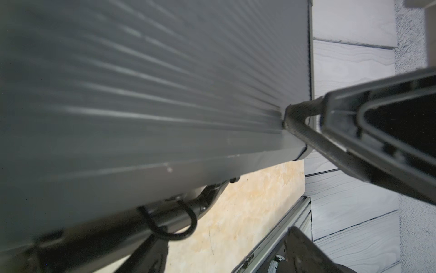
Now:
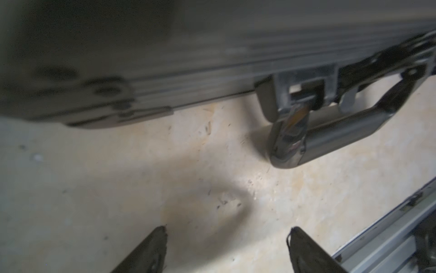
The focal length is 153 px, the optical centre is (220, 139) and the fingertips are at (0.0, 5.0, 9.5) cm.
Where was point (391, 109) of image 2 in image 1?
[205, 204]
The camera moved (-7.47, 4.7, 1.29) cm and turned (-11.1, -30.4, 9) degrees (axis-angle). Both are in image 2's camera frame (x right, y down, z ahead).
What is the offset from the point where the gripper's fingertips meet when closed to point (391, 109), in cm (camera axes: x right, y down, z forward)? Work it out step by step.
Match in image 1: (205, 204)
Lens distortion: small
Without the rotation = (205, 204) rotated by (11.1, 30.4, -9) degrees = (298, 171)
Shift in x = 298 − 391 = -93 px
Pixels from centre = 298 − 220 = 78 px
Depth = (focal length × move right − pixels from centre × move ahead) ÷ shift = (153 × (-7.47) − 78 × 1.29) ÷ (-93) = (-1142.91 − 100.62) ÷ (-93) = -1243.53 ÷ (-93) = 13.4 cm
Right of the camera = (x − centre x) × depth ÷ focal length = (391 − 220) × 13.4 ÷ 153 = 15.0 cm
Down from the camera = (y − centre y) × depth ÷ focal length = (109 − 139) × 13.4 ÷ 153 = -2.6 cm
From the fingertips = (right, down, depth) − fingertips = (15.0, -2.6, 13.4) − (0.0, 5.0, 9.5) = (15.0, -7.6, 3.9) cm
Between the fingers? no
